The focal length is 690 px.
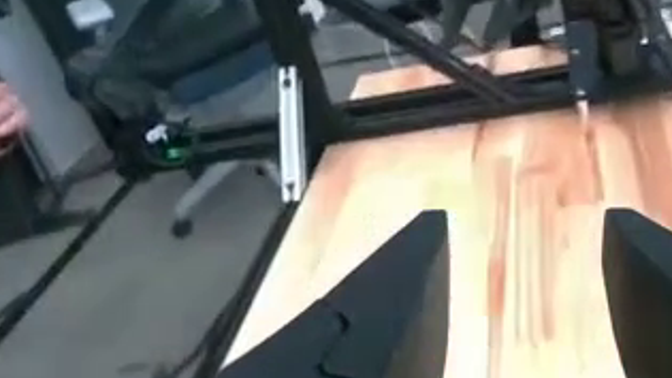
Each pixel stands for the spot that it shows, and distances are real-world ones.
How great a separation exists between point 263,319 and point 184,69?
1.823 metres

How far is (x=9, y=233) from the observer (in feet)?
10.341

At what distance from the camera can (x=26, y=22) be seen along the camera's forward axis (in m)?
2.767

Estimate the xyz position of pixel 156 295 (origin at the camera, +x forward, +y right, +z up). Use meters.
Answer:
(2.375, -0.546, -0.328)

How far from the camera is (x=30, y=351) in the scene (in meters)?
2.371

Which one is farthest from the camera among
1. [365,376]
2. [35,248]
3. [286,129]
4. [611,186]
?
[35,248]

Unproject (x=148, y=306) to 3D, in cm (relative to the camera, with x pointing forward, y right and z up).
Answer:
(234.6, -56.4, -35.6)

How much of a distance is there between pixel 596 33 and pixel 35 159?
2702 mm

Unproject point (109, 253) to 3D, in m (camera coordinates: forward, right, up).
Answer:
(2.725, -0.791, -0.220)

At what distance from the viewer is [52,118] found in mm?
2944

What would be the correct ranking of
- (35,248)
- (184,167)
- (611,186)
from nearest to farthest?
(611,186), (184,167), (35,248)

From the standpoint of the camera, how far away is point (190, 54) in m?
2.413

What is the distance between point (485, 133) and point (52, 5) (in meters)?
2.146

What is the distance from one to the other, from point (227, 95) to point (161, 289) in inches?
26.07

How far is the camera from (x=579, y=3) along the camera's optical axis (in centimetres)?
69.1

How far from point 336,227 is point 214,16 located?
2.158 meters

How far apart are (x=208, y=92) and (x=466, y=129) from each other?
1.735m

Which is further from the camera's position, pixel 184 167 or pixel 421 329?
pixel 184 167

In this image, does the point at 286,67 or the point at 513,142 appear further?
the point at 286,67

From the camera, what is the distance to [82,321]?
241.6 centimetres

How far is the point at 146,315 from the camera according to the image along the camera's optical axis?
2.318 metres

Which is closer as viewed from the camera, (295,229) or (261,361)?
(261,361)

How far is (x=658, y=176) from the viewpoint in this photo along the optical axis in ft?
1.973
